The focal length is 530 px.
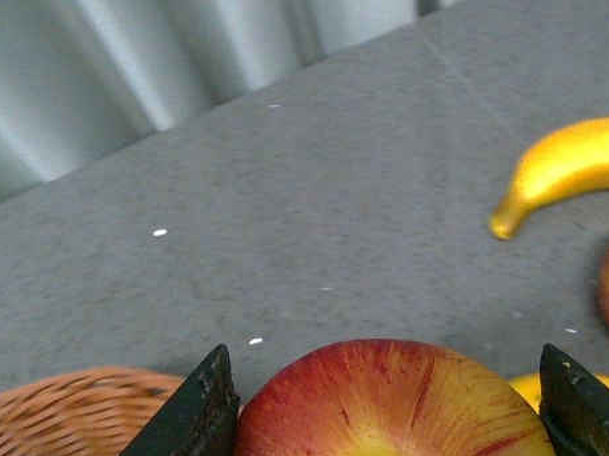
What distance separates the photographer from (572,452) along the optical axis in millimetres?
76

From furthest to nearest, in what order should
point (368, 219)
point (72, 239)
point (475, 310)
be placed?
point (72, 239), point (368, 219), point (475, 310)

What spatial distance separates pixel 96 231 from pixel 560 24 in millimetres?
388

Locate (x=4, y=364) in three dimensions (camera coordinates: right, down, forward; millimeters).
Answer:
(-187, 85, 335)

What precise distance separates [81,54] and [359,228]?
25.1 cm

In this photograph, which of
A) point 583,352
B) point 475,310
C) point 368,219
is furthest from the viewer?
point 368,219

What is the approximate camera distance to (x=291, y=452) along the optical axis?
0.08m

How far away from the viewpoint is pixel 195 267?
1.139 ft

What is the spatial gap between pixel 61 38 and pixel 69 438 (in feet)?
0.94

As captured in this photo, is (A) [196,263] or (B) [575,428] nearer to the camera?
(B) [575,428]

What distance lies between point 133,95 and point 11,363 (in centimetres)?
21.7

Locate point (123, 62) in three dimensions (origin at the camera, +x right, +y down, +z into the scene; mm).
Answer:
(-132, -121, 396)

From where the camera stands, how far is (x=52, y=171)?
0.44 m

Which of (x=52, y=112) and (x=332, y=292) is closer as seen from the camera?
(x=332, y=292)

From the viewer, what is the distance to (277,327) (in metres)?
0.31

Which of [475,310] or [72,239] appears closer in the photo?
[475,310]

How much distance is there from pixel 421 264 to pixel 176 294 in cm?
15.3

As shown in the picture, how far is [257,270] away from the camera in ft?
1.10

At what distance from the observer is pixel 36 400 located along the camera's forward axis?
0.23m

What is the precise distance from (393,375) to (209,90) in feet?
1.33

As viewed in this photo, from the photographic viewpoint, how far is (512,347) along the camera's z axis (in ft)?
0.88

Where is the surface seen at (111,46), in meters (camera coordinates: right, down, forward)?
(-0.137, -0.130, 0.387)

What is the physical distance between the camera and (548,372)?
0.278 feet
